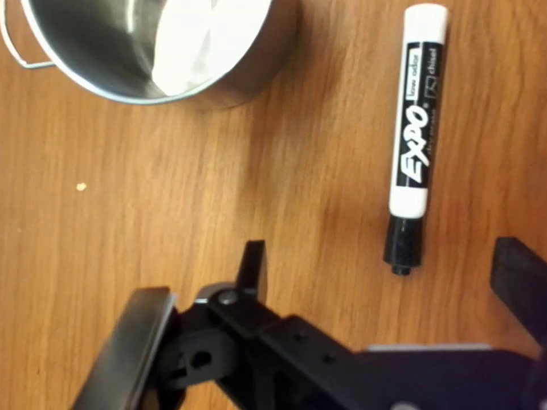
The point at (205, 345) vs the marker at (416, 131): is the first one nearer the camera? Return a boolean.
True
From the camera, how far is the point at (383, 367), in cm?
7.9 centimetres, roughly.
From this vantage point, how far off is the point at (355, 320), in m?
Estimated at 0.216 metres.
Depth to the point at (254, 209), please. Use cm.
It's roughly 22.1 centimetres from the lens.
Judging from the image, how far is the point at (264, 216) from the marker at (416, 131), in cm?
Roughly 8.8 centimetres in a straight line.
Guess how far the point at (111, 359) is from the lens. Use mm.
Around 92 millimetres.
